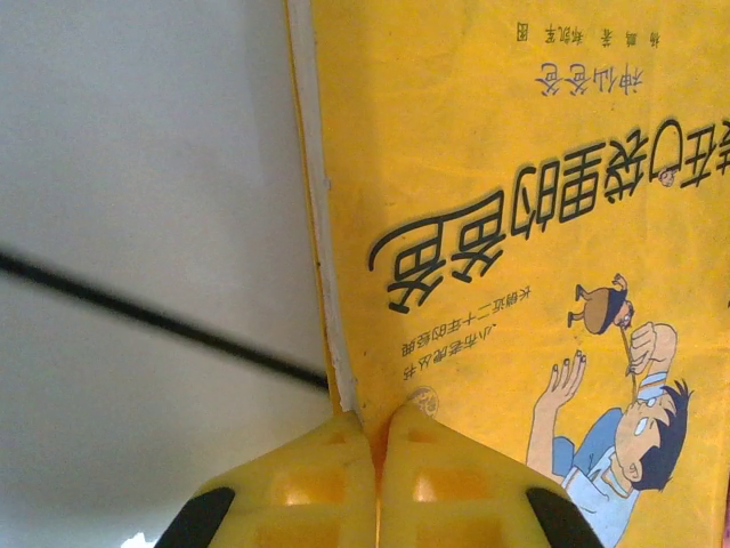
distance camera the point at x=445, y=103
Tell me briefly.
Depth: 0.079 metres.
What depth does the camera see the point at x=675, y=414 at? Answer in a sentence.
The depth is 0.135 metres.
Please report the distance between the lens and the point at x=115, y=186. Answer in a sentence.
The depth is 0.071 metres.
